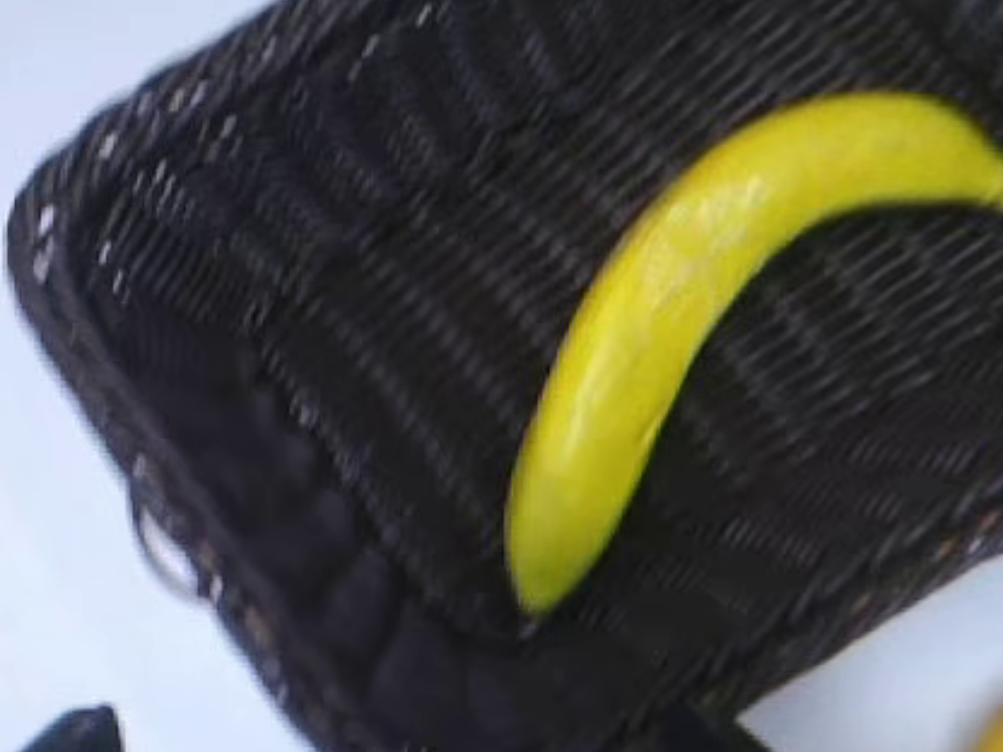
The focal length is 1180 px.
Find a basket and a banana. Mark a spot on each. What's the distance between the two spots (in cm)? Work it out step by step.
Basket: pixel (225, 538), depth ≈ 28.0 cm
Banana: pixel (676, 300), depth ≈ 30.1 cm
Offset across the image ≈ 12.7 cm
Depth offset = 30.1 - 28.0 = 2.1 cm
Straight-line distance = √(offset across the image² + depth offset²) = √(12.7² + 2.1²) = 12.9 cm
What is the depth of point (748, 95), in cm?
35.5
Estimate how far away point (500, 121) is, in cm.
34.7
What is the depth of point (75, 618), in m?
0.37
